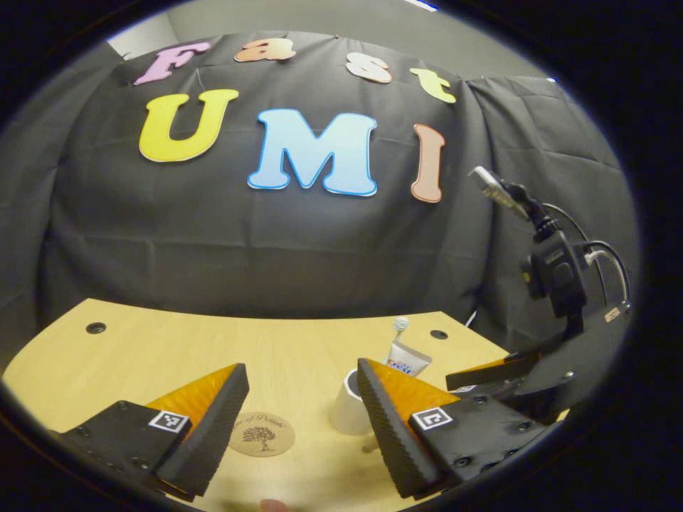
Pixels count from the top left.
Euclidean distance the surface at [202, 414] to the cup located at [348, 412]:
24.6 cm
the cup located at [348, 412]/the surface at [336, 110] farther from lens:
the surface at [336, 110]
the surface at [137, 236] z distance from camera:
52.2 cm
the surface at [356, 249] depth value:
73.9 cm
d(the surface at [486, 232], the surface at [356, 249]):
65.3 cm
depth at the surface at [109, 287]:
50.9 cm
